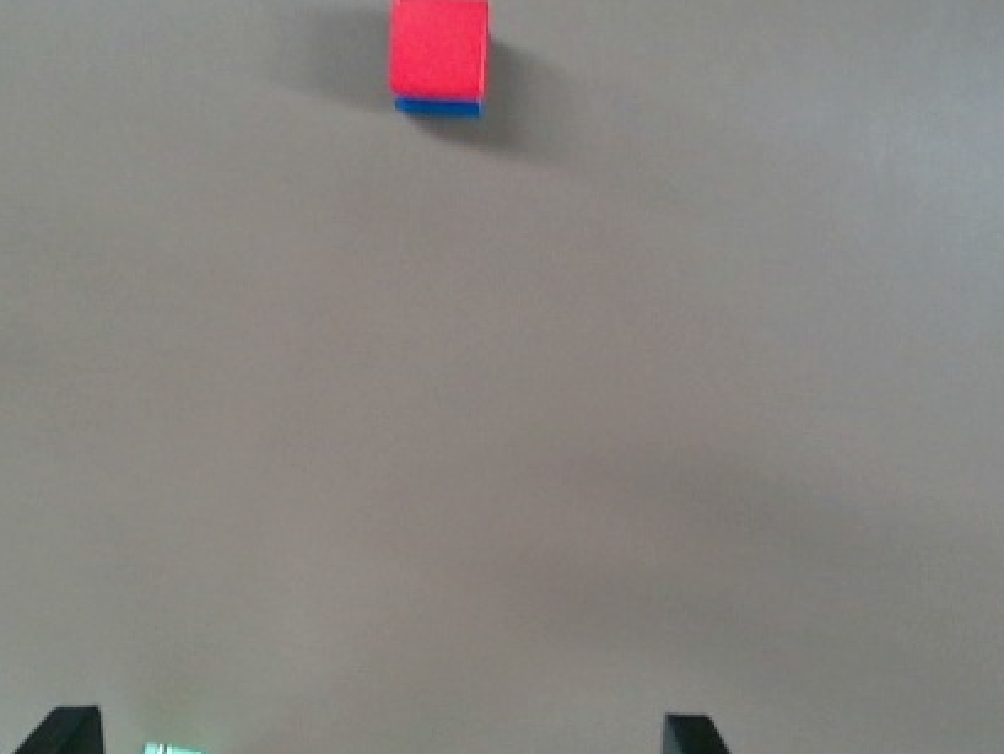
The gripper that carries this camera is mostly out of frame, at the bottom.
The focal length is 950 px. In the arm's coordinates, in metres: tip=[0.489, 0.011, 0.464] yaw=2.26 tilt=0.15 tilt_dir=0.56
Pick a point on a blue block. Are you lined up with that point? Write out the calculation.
Blue block: at (418, 106)
Spot straight below the gripper: (444, 297)
Gap right in the image: about -0.013 m
Gap up in the image: about 0.117 m
Image right, in the arm's axes = (cos(yaw), sin(yaw)) = (cos(2.26), sin(2.26)) = (-0.636, 0.772)
Image up, in the arm's axes = (-sin(yaw), cos(yaw)) = (-0.772, -0.636)
Move = gap right * image right + gap up * image up = -0.013 * (-0.636, 0.772) + 0.117 * (-0.772, -0.636) = (-0.082, -0.084) m
Goal = tip + move = (0.489, 0.011) + (-0.082, -0.084) = (0.407, -0.073) m
Length of the move = sqrt((-0.082)^2 + (-0.084)^2) = 0.117 m
Lined up (within 0.02 m)? 0.117 >= 0.02, so no
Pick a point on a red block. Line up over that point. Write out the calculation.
Red block: at (435, 30)
Spot straight below the gripper: (444, 297)
Gap right in the image: about -0.001 m
Gap up in the image: about 0.153 m
Image right, in the arm's axes = (cos(yaw), sin(yaw)) = (cos(2.26), sin(2.26)) = (-0.636, 0.772)
Image up, in the arm's axes = (-sin(yaw), cos(yaw)) = (-0.772, -0.636)
Move = gap right * image right + gap up * image up = -0.001 * (-0.636, 0.772) + 0.153 * (-0.772, -0.636) = (-0.117, -0.098) m
Goal = tip + move = (0.489, 0.011) + (-0.117, -0.098) = (0.372, -0.087) m
Length of the move = sqrt((-0.117)^2 + (-0.098)^2) = 0.153 m
Lined up before moving (within 0.02 m)? 0.153 >= 0.02, so no
